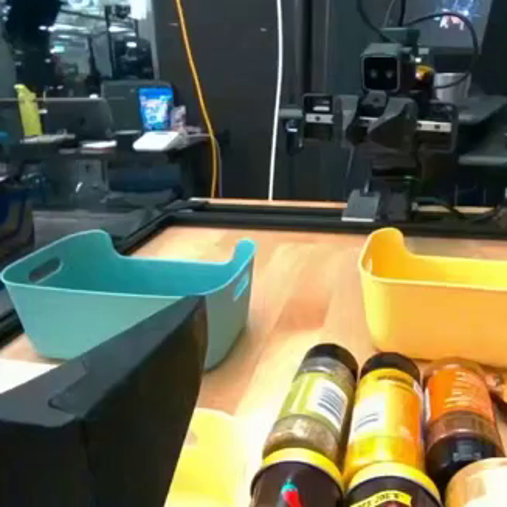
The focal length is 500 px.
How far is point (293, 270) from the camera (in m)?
0.64
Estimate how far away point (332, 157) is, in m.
1.23
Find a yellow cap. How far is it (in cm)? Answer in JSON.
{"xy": [385, 469], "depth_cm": 25.8}
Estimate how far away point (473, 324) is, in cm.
43.7
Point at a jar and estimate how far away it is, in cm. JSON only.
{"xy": [309, 427], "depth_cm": 29.7}
